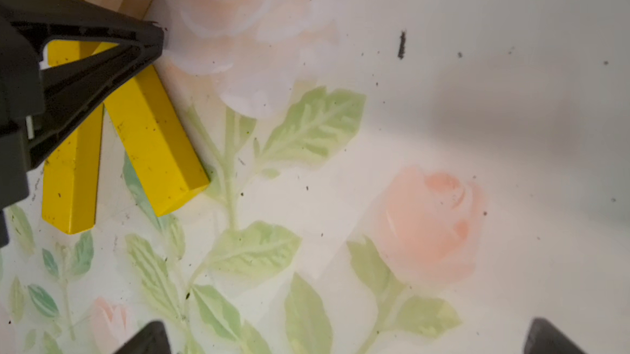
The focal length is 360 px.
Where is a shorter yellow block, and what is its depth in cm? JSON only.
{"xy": [173, 178], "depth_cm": 18.5}
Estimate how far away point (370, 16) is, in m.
0.153
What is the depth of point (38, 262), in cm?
26.8
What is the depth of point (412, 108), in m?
0.150
